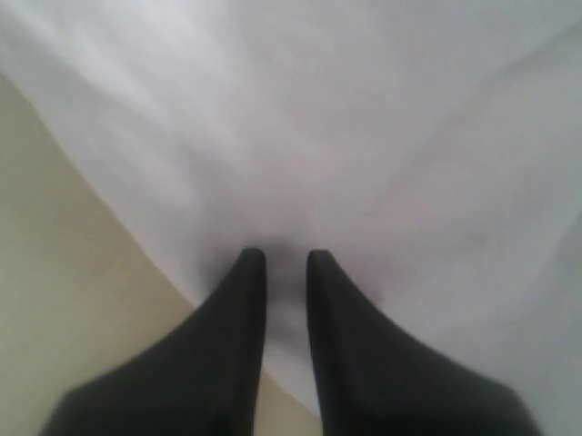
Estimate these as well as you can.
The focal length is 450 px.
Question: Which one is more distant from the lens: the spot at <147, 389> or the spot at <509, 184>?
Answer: The spot at <509, 184>.

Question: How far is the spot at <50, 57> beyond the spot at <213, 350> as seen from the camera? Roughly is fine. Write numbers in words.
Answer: Three centimetres.

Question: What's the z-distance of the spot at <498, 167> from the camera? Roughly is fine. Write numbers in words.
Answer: Fourteen centimetres.

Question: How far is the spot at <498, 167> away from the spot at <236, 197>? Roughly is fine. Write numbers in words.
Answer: Eight centimetres.

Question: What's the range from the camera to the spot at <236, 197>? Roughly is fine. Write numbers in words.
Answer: Thirteen centimetres.

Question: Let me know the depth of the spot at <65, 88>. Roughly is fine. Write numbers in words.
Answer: Eleven centimetres.

